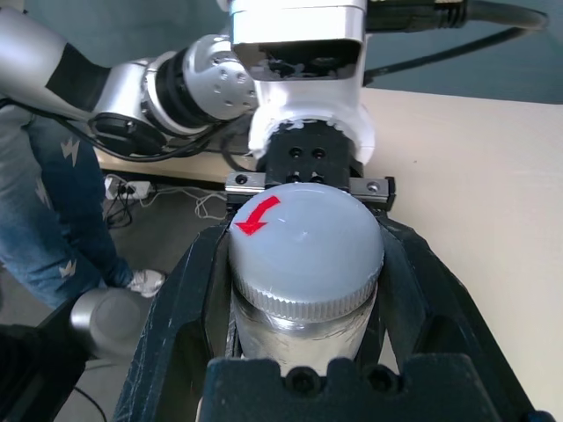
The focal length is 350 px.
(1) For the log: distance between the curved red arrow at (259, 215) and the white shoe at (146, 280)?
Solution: 1.19 metres
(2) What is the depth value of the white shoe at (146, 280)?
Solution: 1.19 metres
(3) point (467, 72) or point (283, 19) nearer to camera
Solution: point (283, 19)
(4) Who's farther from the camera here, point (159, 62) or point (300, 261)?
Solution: point (159, 62)
